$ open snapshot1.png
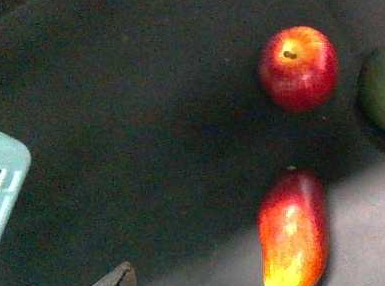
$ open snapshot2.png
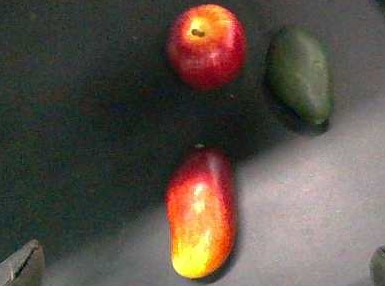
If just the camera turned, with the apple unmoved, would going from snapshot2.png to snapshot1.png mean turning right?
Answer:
no
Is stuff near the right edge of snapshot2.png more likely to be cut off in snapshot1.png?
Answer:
yes
